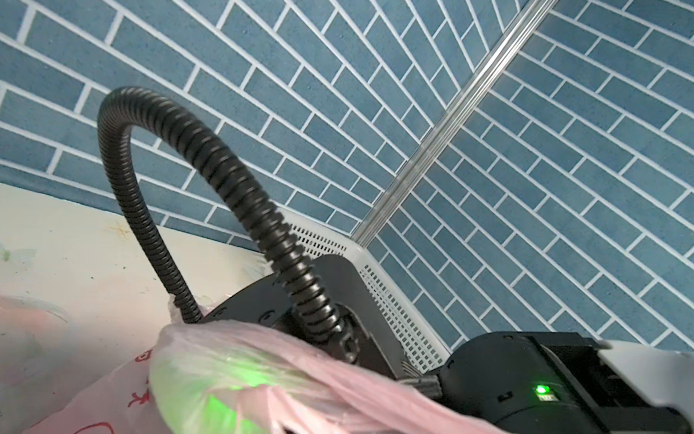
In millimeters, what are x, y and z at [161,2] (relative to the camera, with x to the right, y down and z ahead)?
(-198, -211, 472)

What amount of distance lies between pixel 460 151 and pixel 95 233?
658 mm

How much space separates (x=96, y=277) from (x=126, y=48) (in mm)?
238

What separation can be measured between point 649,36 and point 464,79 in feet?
0.998

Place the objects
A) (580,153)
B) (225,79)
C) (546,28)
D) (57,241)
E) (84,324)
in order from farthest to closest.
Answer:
(546,28)
(580,153)
(225,79)
(57,241)
(84,324)

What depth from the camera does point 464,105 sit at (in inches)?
32.95

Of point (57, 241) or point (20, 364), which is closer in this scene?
point (20, 364)

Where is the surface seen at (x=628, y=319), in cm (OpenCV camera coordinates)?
(45.4, 15.5, 58.9)

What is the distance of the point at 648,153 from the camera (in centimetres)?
63.5

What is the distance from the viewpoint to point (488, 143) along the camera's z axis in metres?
0.803

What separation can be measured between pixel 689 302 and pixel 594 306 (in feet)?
0.408

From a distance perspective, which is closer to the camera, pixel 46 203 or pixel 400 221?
pixel 46 203

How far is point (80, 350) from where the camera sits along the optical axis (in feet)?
1.102

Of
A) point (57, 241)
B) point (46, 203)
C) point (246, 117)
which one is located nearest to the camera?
point (57, 241)

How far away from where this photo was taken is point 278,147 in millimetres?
658

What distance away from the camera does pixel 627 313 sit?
59.3 cm

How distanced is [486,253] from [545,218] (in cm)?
12.0

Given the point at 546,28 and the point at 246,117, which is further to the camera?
the point at 546,28

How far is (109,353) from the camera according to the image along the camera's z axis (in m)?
0.352

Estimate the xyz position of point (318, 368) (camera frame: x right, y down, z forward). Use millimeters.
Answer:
(-6, 31, 82)

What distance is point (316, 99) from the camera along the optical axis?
649 millimetres

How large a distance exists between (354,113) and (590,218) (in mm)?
441

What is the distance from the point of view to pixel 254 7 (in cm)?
52.7
